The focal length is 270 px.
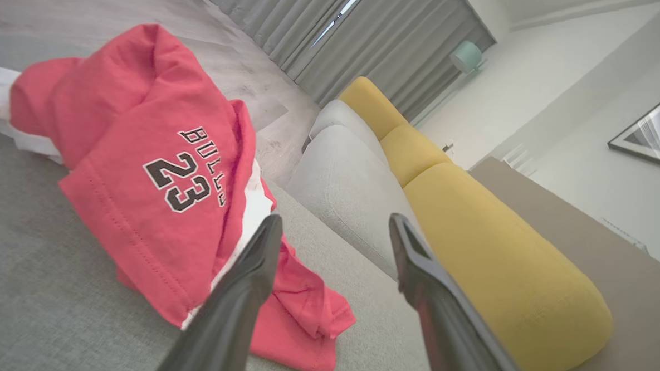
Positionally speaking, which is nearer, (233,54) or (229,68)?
(229,68)

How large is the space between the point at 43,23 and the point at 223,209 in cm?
117.0

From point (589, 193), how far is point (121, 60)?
6.317 ft

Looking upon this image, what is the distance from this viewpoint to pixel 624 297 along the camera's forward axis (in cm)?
77.1

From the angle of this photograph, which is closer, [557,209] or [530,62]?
[557,209]

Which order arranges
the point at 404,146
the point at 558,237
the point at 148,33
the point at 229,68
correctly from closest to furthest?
the point at 148,33 → the point at 558,237 → the point at 229,68 → the point at 404,146

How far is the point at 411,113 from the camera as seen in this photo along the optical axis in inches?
140.07

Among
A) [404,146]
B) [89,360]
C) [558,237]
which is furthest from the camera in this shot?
[404,146]

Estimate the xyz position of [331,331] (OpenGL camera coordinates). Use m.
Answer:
(0.001, -0.118, -0.213)

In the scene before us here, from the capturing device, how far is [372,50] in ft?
10.855

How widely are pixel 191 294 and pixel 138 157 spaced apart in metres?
0.088

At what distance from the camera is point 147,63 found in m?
0.190

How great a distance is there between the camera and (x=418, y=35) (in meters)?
3.228

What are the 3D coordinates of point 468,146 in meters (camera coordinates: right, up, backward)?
(1.061, 0.301, -2.086)

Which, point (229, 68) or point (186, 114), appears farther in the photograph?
point (229, 68)

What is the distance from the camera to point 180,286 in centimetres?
16.4

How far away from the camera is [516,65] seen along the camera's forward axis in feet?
7.901

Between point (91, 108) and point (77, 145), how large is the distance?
22mm

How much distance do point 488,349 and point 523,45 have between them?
3.393 m

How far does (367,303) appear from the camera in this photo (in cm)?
34.8

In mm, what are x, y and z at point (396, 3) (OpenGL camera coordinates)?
(747, 2046, -3125)

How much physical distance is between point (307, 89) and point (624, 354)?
345.7 cm

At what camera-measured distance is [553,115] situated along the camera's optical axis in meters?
1.712
